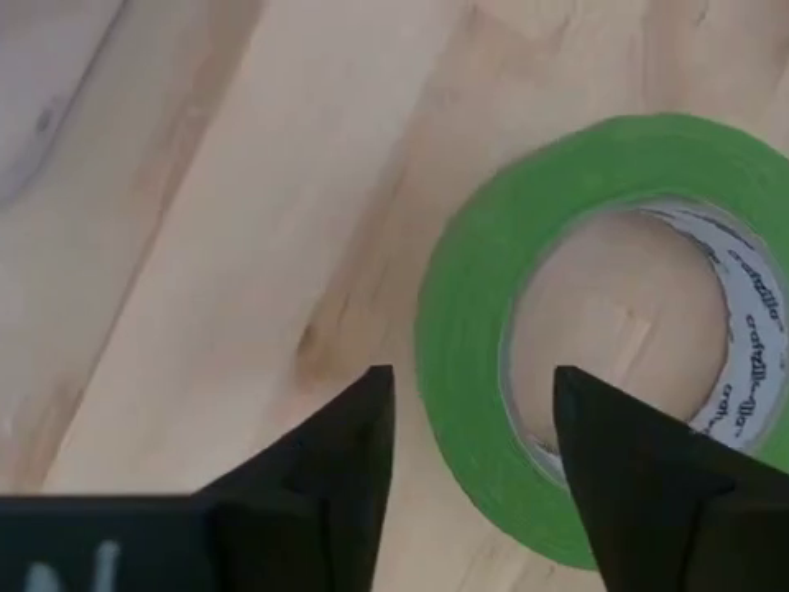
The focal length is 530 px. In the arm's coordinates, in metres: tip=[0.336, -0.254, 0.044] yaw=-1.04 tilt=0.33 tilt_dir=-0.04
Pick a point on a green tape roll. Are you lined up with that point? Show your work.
Green tape roll: at (679, 166)
Going straight down, the gripper lands at: (451, 368)
Offset right in the image: about 0.059 m
Offset up in the image: about 0.051 m
Image right, in the arm's axes = (cos(yaw), sin(yaw)) = (cos(-1.04), sin(-1.04)) = (0.506, -0.862)
Image up, in the arm's axes = (-sin(yaw), cos(yaw)) = (0.862, 0.506)
Move = offset right * image right + offset up * image up = 0.059 * (0.506, -0.862) + 0.051 * (0.862, 0.506) = (0.074, -0.025) m
Goal = tip + move = (0.336, -0.254) + (0.074, -0.025) = (0.410, -0.279) m
Length of the move = sqrt(0.074^2 + (-0.025)^2) = 0.078 m
Lined up (within 0.02 m)? 0.078 >= 0.02, so no
